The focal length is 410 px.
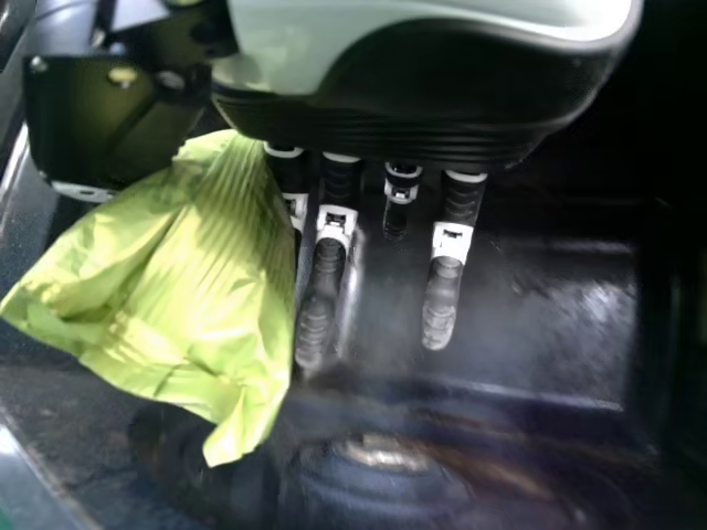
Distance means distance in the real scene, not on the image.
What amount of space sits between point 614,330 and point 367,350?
216 millimetres

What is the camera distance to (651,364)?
25.2cm

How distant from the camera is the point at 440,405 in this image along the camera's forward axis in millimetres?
310

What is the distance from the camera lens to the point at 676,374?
0.221 metres

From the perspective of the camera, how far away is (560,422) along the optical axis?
0.887 feet

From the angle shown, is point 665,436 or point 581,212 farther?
point 581,212

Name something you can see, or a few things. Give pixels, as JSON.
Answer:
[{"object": "crinkled packet", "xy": [211, 287]}]

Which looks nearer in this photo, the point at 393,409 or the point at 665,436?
the point at 665,436

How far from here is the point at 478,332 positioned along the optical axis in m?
0.328

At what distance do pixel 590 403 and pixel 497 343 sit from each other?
93mm

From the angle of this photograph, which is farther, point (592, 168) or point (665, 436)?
point (592, 168)

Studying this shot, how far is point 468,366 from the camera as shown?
12.73 inches

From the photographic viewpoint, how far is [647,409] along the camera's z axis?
0.785ft

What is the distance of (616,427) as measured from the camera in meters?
0.248

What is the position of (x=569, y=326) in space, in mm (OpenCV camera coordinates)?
(163, 71, 299)

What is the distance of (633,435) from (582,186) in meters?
0.203

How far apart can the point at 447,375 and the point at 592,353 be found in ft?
0.401

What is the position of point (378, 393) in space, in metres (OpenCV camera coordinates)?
(0.008, 0.133, 0.333)
